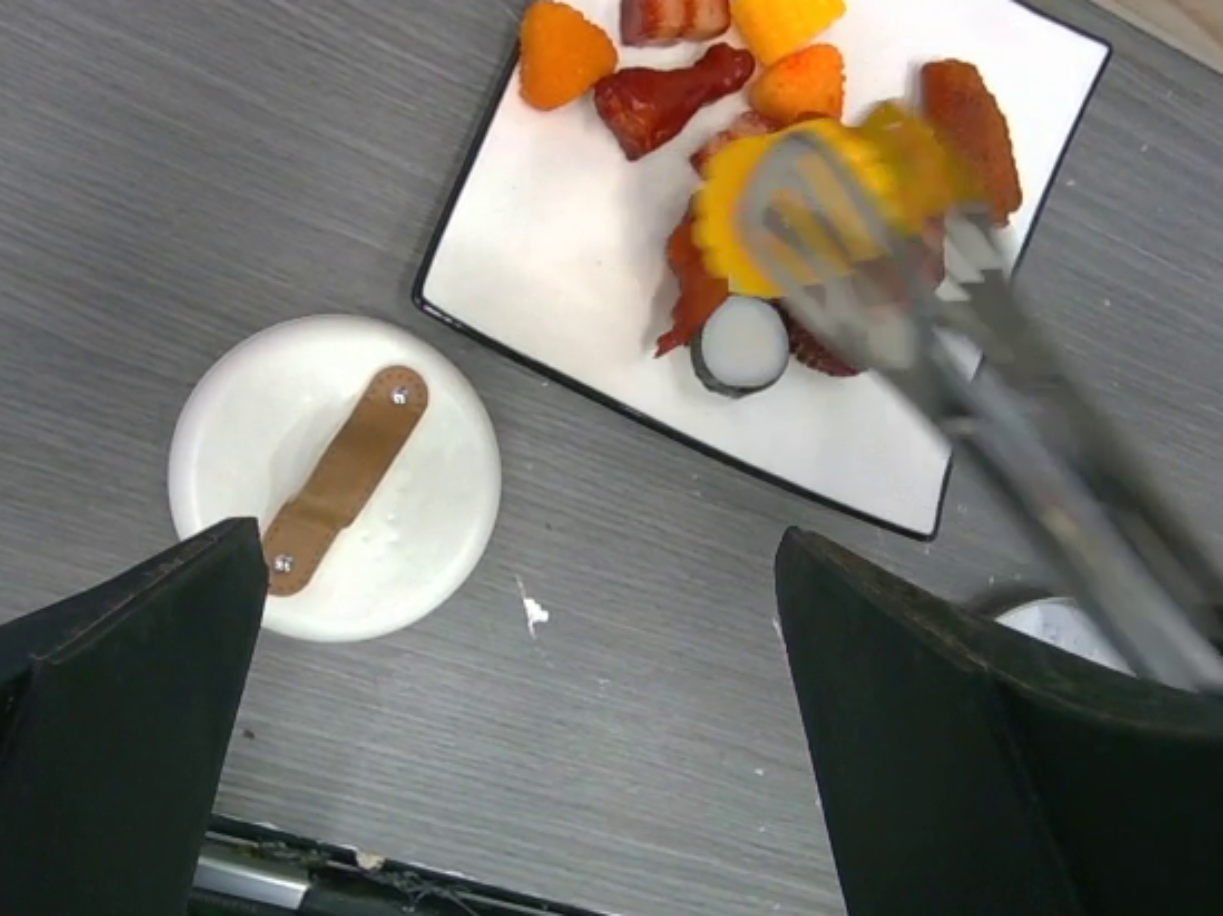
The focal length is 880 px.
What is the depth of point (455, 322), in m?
0.286
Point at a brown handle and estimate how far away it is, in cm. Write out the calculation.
Pixel: (359, 455)
Opposite edges: (317, 464), (366, 499)
Apparent size = √((366 - 317)² + (499 - 464)²) = 60 px
Physical size ≈ 1.8 cm
Depth = focal length · physical size / apparent size = 880 · 1.8 / 60 = 26.4 cm
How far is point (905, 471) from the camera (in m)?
0.329
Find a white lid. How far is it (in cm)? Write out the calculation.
Pixel: (266, 411)
Opposite edges: (225, 354), (452, 594)
Apparent size = √((452 - 225)² + (594 - 354)²) = 330 px
Physical size ≈ 10.5 cm
Depth = focal length · physical size / apparent size = 880 · 10.5 / 330 = 28.0 cm
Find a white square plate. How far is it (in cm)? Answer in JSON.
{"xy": [542, 261], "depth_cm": 29.9}
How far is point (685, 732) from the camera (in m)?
0.334
